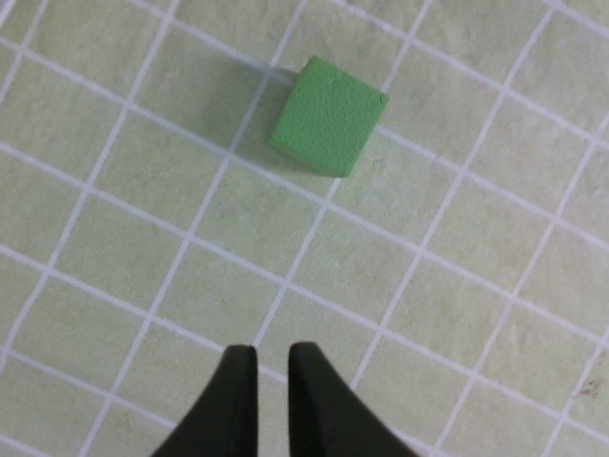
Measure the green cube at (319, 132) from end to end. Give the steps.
Physical span ≈ 3.7 cm
Opposite edges: (303, 163), (350, 76)
Apparent span = sqrt((350 - 303)^2 + (163 - 76)^2) = 99 px
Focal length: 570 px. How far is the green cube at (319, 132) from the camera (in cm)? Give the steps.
Depth = focal length * physical span / apparent span = 570 * 3.7 / 99 = 21.3 cm
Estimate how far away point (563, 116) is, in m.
0.263
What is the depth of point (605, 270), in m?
0.269
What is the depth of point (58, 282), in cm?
25.9
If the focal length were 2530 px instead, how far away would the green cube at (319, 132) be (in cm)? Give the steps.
Depth = focal length * physical span / apparent span = 2530 * 3.7 / 99 = 94.6 cm
